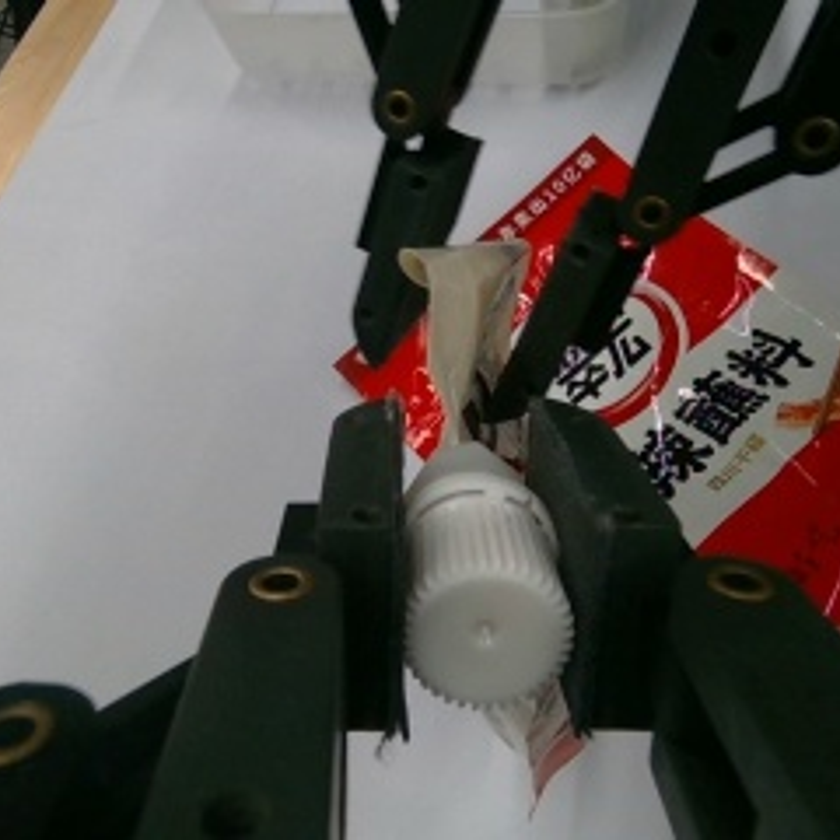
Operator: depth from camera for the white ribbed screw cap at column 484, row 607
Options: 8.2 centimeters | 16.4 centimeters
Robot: 8.2 centimeters
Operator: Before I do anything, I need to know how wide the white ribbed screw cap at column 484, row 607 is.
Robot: 1.5 centimeters
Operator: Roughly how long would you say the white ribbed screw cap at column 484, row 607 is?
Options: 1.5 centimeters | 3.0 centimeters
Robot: 3.0 centimeters
